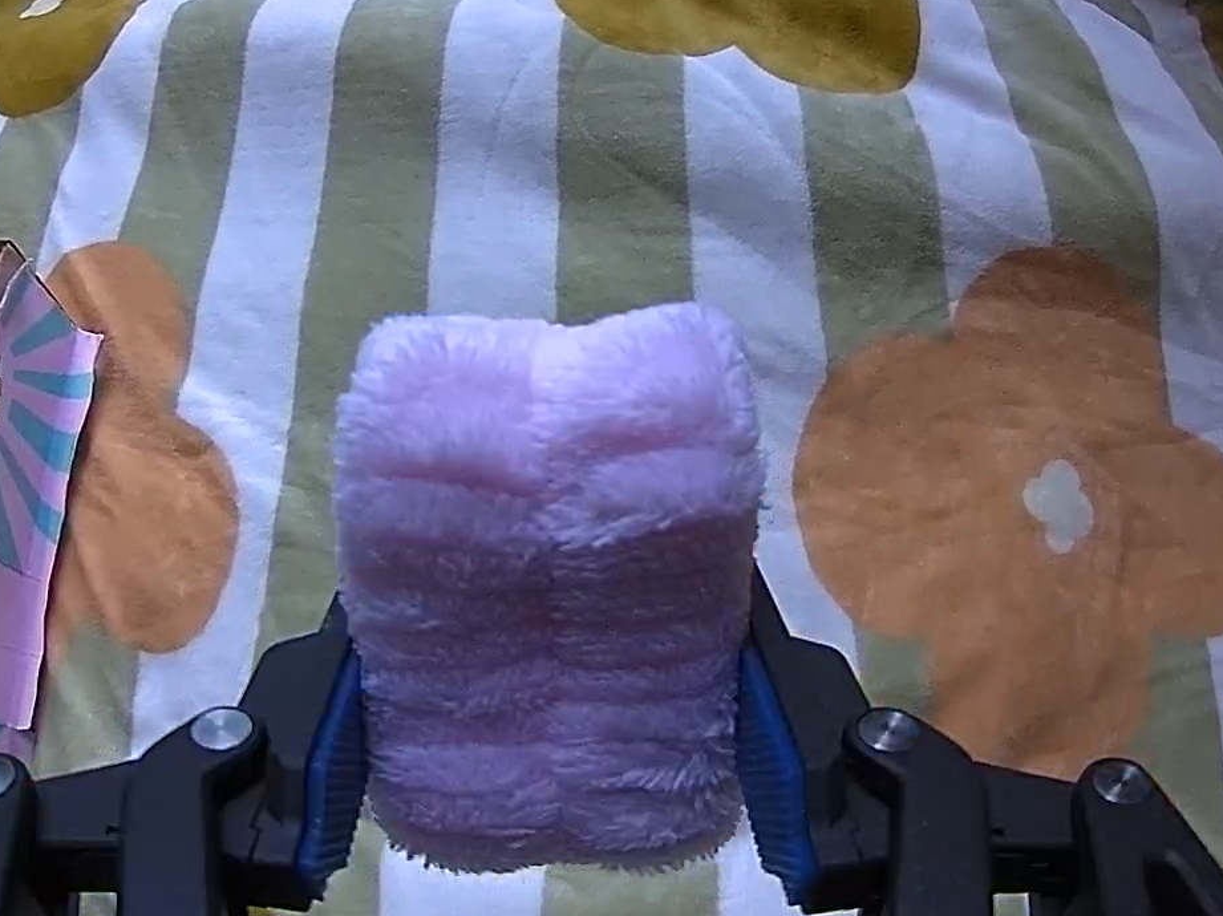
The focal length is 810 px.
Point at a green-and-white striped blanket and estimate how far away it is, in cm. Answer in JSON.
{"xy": [1110, 422], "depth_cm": 35.7}
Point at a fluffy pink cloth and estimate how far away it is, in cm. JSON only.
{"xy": [542, 494], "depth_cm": 8.6}
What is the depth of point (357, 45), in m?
0.471
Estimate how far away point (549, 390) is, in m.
0.089
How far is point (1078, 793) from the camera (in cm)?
6.0
